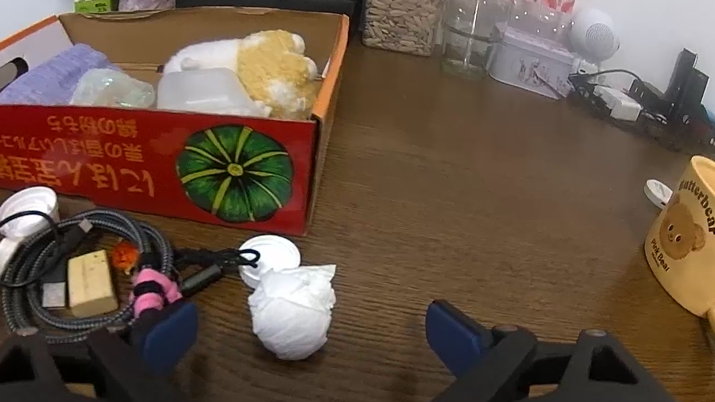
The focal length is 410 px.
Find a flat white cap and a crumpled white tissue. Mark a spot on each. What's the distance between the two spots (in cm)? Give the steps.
Flat white cap: at (270, 253), depth ≈ 19.7 cm
Crumpled white tissue: at (294, 314), depth ≈ 15.8 cm
Difference across the image ≈ 2.4 cm
Depth difference = 19.7 − 15.8 = 3.9 cm
Distance = √(difference across the image² + depth difference²) = √(2.4² + 3.9²) = 4.6 cm
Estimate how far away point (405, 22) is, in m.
0.478
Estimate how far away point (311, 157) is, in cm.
18.8
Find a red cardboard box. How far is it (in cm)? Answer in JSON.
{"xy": [54, 162], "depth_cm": 20.5}
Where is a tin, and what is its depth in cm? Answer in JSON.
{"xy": [531, 60], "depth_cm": 43.8}
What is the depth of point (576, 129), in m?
0.381
